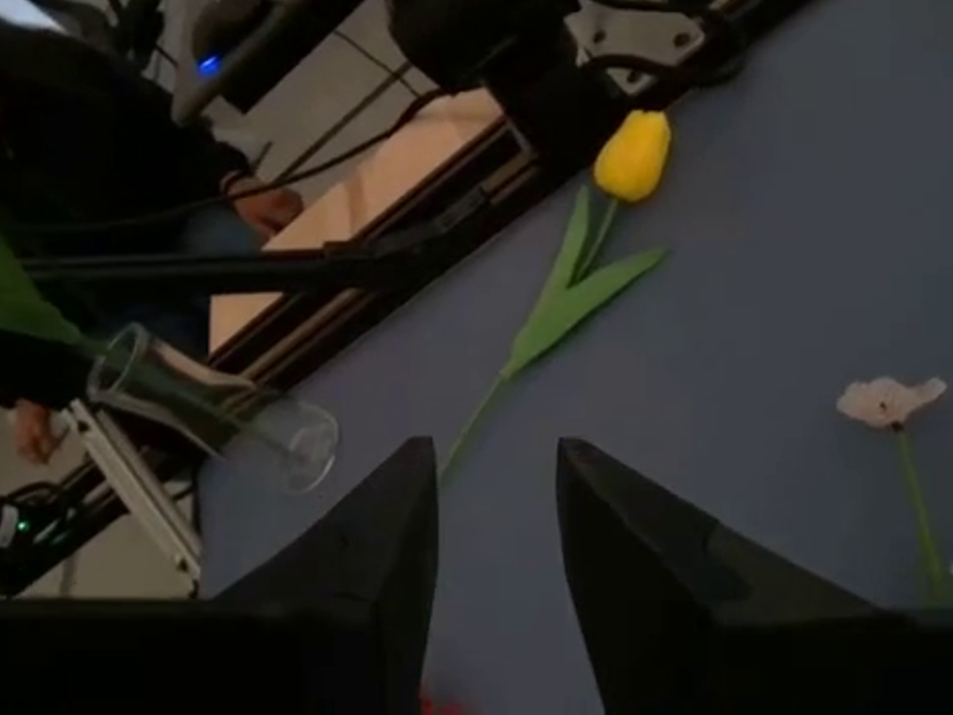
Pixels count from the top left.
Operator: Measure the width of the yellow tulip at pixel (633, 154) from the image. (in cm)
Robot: 3.0 cm
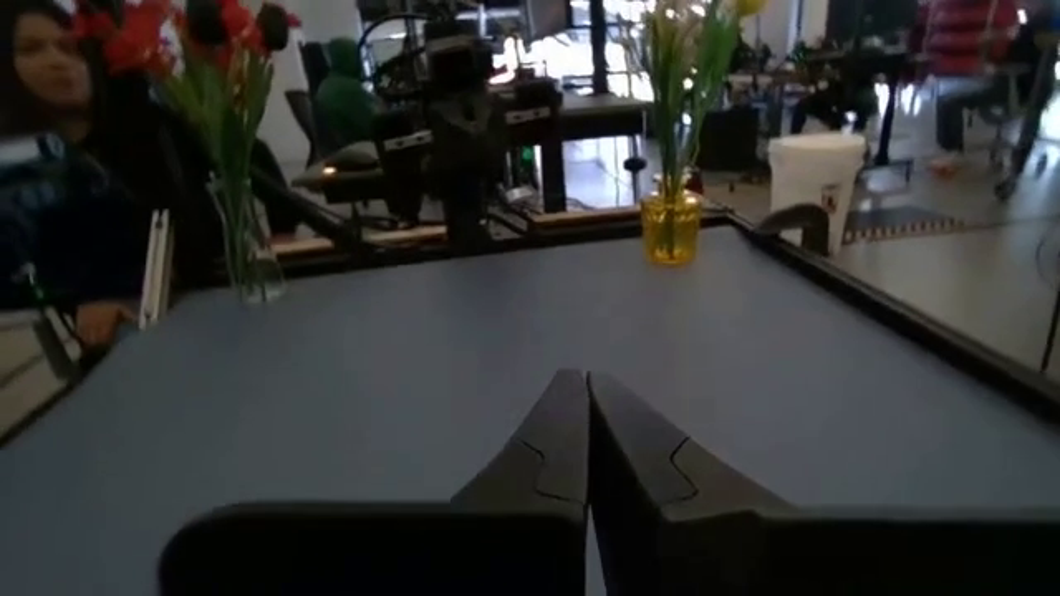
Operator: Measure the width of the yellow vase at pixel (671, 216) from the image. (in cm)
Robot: 6.3 cm
